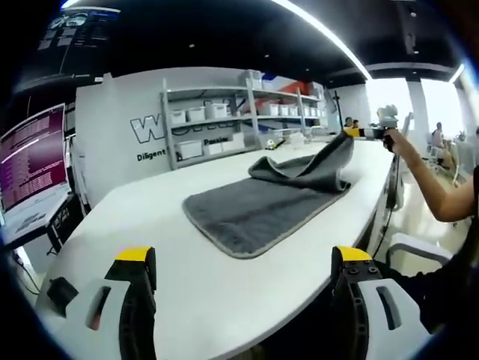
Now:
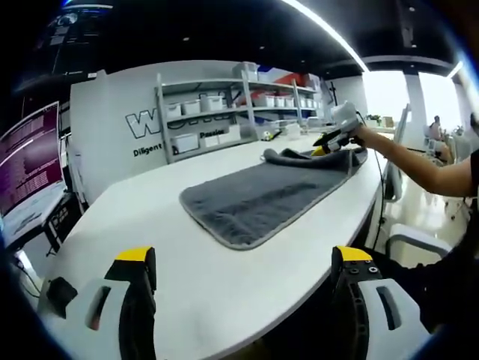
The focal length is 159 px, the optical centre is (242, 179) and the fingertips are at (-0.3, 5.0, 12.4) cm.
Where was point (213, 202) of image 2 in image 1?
[216, 211]
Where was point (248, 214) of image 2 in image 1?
[250, 224]
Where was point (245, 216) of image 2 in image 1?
[248, 225]
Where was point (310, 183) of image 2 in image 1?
[313, 193]
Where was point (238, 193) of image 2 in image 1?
[241, 202]
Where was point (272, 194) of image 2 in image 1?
[274, 204]
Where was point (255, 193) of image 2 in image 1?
[258, 203]
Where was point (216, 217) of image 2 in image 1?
[219, 226]
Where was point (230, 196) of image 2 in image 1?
[233, 205]
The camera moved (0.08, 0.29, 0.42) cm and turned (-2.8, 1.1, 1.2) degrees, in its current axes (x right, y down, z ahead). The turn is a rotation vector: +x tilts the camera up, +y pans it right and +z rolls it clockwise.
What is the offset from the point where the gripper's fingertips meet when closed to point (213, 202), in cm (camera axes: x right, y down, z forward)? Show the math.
In image 1: (216, 211)
Lens distortion: small
Without the rotation = (216, 211) rotated by (2.8, -1.1, -1.2) degrees = (214, 204)
Disparity in y = 204 − 202 = 2 px, too small to triangulate
Depth by eye ≈ 32.8 cm
Right of the camera ≈ -6.0 cm
Down from the camera ≈ 5.0 cm
Offset = (right, down, depth) − fingertips = (-6.0, 5.0, 32.8) − (-0.3, 5.0, 12.4) = (-5.7, 0.0, 20.4) cm
Would the fingertips close on that exact spot? no
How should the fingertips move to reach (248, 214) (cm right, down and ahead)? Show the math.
In image 1: (250, 224)
Lens distortion: small
Without the rotation = (250, 224) rotated by (2.8, -1.1, -1.2) degrees = (248, 216)
Disparity in y = 216 − 214 = 2 px, too small to triangulate
Depth by eye ≈ 26.1 cm
Right of the camera ≈ 0.9 cm
Down from the camera ≈ 5.9 cm
Offset = (right, down, depth) − fingertips = (0.9, 5.9, 26.1) − (-0.3, 5.0, 12.4) = (1.2, 0.9, 13.7) cm
Would the fingertips close on that exact spot? no
